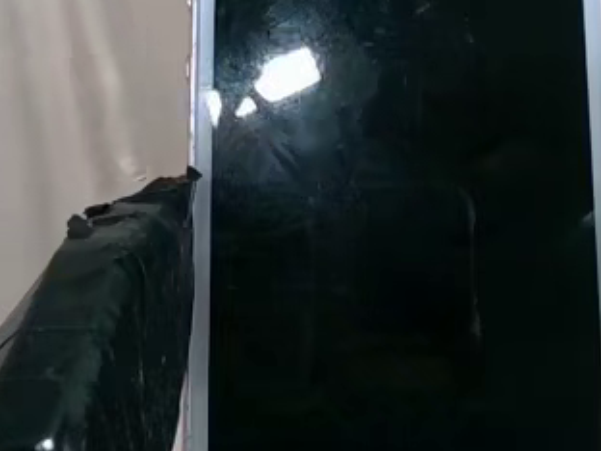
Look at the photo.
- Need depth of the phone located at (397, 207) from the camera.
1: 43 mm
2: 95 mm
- 2
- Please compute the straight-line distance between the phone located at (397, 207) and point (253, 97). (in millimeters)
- 24 mm
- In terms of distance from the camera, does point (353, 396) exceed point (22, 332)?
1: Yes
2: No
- 1
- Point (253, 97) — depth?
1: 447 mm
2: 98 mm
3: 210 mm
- 2
